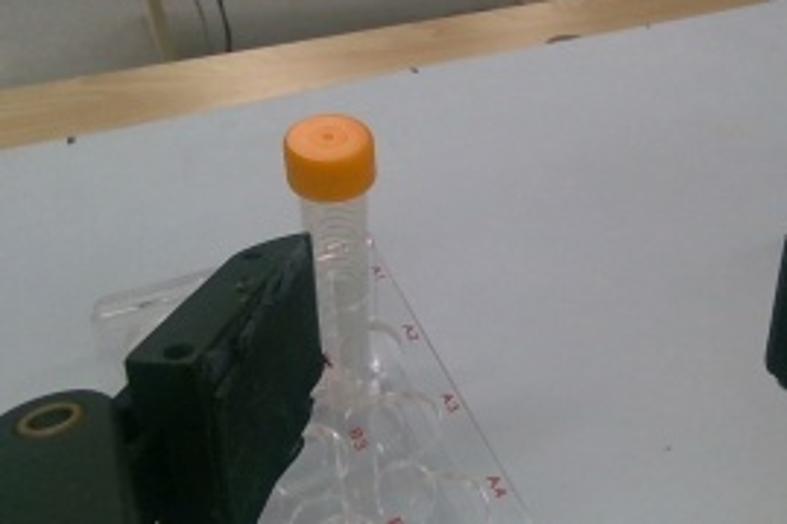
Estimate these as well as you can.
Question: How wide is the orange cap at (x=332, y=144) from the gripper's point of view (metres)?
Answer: It's about 0.020 m across.

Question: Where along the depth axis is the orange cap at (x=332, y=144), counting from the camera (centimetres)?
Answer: Approximately 14.4 cm.

